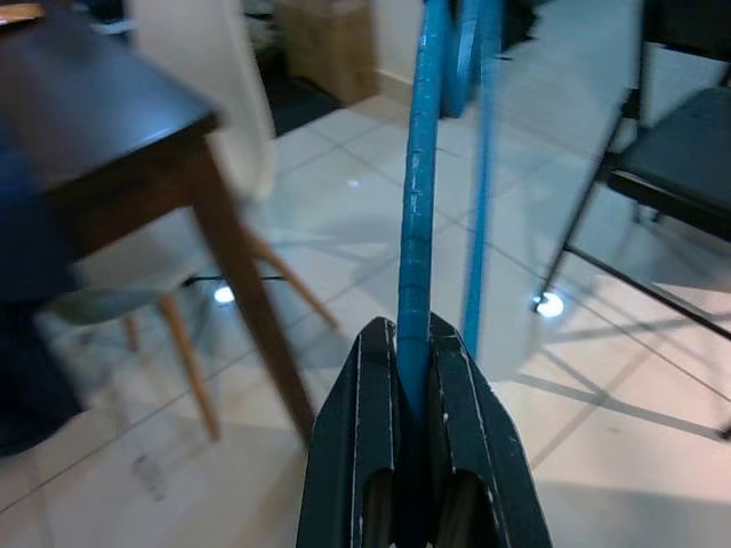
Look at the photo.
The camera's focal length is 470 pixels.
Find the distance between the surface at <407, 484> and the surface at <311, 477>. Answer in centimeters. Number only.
1.6

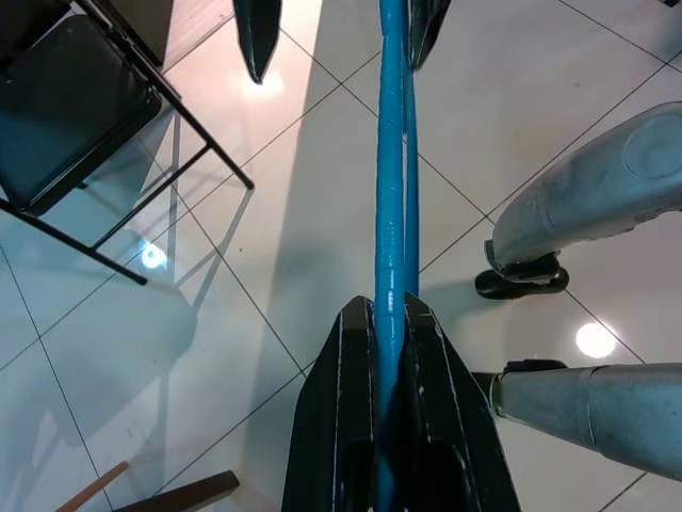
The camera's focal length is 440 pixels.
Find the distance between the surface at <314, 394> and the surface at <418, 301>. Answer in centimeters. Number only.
2.9

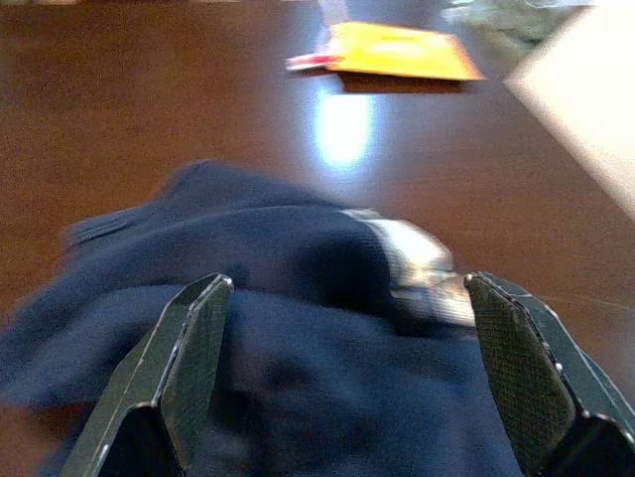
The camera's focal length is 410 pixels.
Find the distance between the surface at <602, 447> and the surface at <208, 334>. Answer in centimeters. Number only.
7.6

